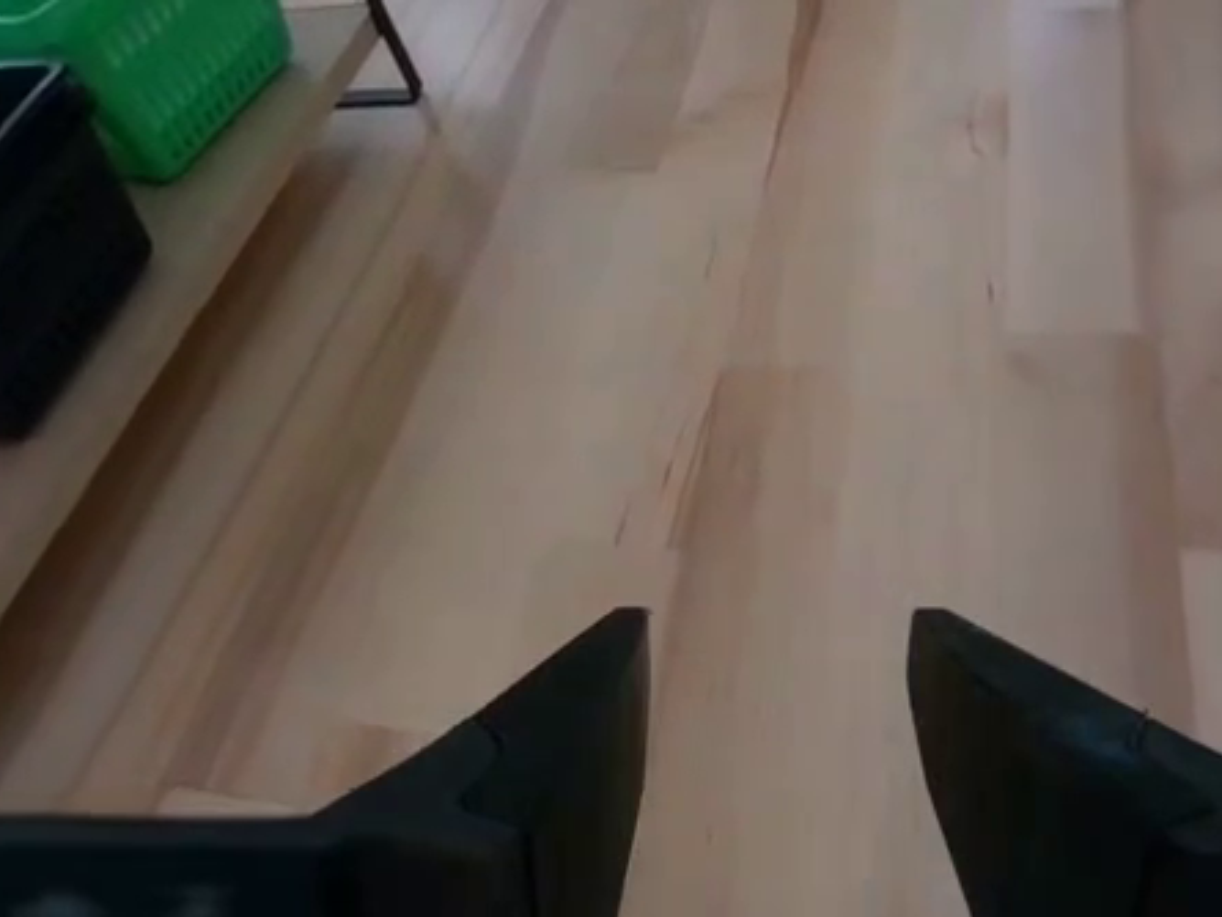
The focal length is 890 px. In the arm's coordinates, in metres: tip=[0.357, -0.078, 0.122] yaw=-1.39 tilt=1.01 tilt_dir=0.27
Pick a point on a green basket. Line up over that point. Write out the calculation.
Green basket: pixel (171, 59)
Where the gripper would land: (834, 913)
Offset right in the picture ≈ -0.208 m
Offset up in the picture ≈ 0.264 m
Picture right, in the arm's axes = (cos(yaw), sin(yaw)) = (cos(-1.39), sin(-1.39)) = (0.180, -0.984)
Picture up, in the arm's axes = (-sin(yaw), cos(yaw)) = (0.984, 0.180)
Move = offset right × picture right + offset up × picture up = -0.208 × (0.180, -0.984) + 0.264 × (0.984, 0.180) = (0.222, 0.252) m
New position = tip + move = (0.357, -0.078) + (0.222, 0.252) = (0.579, 0.174) m
Distance to move = √(0.222² + 0.252²) = 0.336 m
Lined up before the move (within 0.02 m)? 0.336 ≥ 0.02, so no
